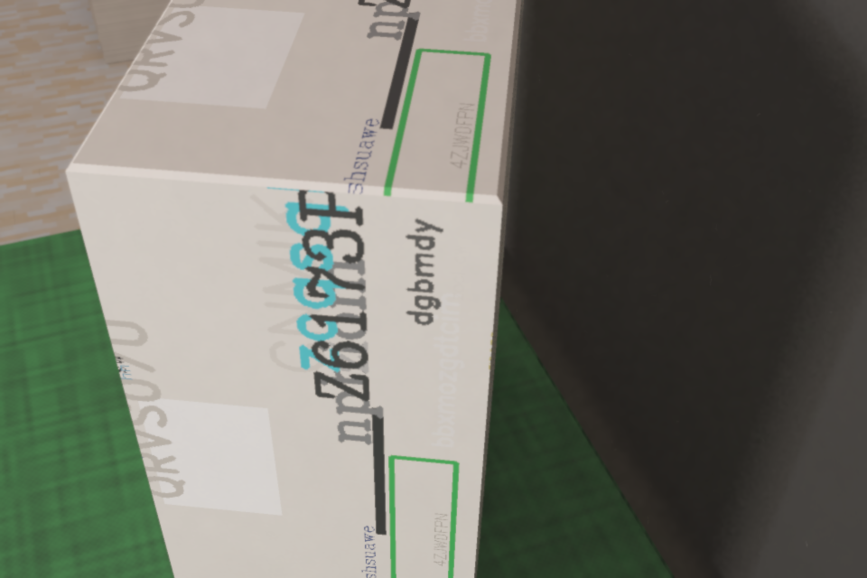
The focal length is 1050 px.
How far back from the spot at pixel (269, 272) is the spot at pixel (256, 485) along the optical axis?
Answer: Roughly 3.3 centimeters
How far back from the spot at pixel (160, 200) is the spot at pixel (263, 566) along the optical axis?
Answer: Roughly 5.6 centimeters
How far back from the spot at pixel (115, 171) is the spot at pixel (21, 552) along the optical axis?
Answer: Roughly 19.9 centimeters
